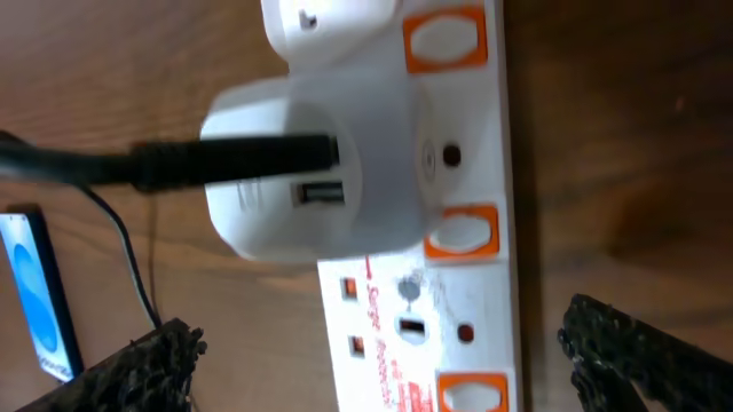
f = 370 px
Relative to the camera, the surface at (388, 325) sits at a depth of 4.9 inches.
Relative to the camera, the surface at (357, 346) sits at a depth of 5.3 inches.
Relative to the camera, the surface at (394, 345) sits at a depth of 4.9 inches.
Relative to the camera, the surface at (430, 228) sits at a depth of 3.7 inches.
Relative to the camera, the surface at (127, 234) sits at a depth of 8.7 inches.
